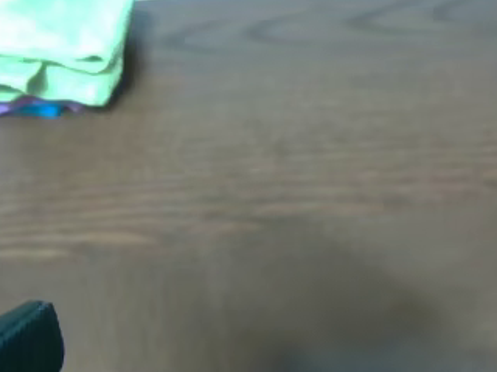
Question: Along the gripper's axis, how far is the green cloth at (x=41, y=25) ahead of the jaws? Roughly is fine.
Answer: 34 cm

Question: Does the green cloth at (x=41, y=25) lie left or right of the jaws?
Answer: left

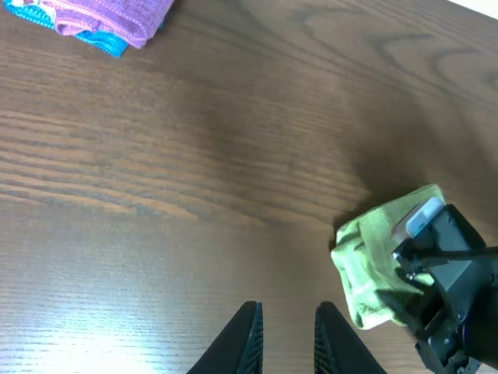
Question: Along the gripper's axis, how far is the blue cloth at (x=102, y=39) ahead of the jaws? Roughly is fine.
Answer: 29 cm

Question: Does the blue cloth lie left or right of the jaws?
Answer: left

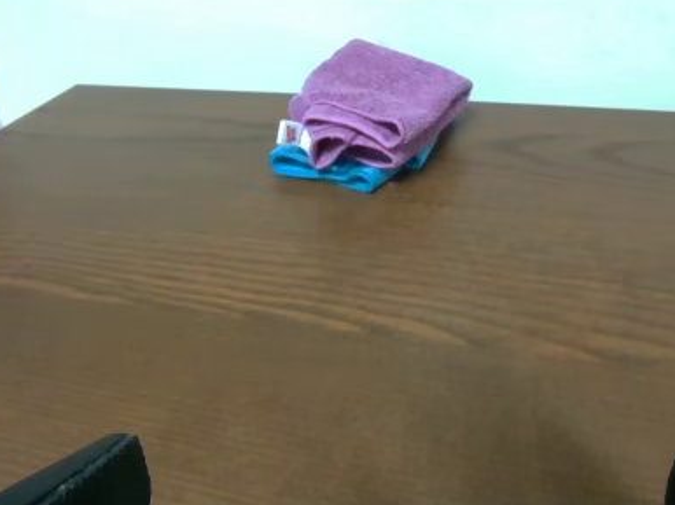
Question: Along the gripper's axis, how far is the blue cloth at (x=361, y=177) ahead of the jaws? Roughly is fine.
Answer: 38 cm

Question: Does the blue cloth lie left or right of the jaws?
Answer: left

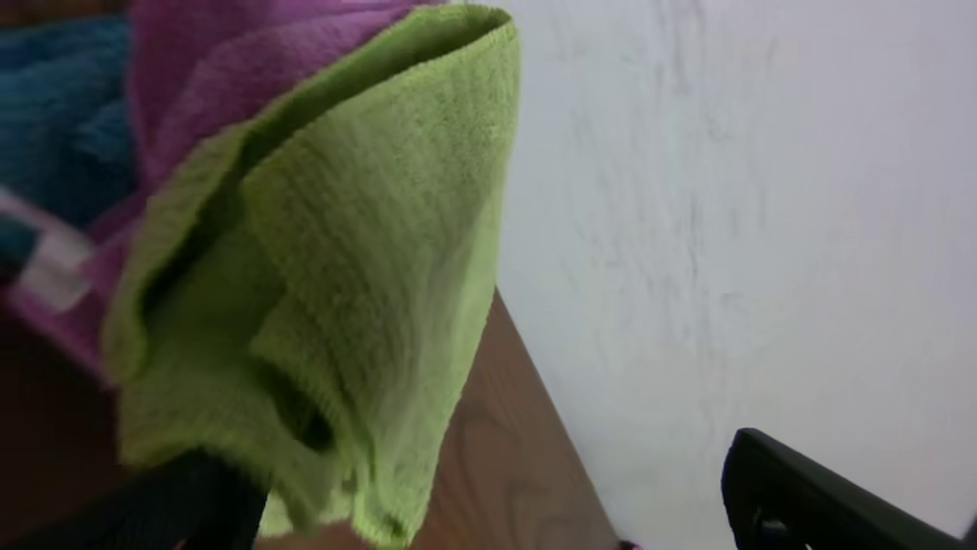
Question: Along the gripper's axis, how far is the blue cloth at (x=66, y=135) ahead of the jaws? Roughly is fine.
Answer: 7 cm

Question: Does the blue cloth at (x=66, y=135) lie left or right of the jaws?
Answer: left

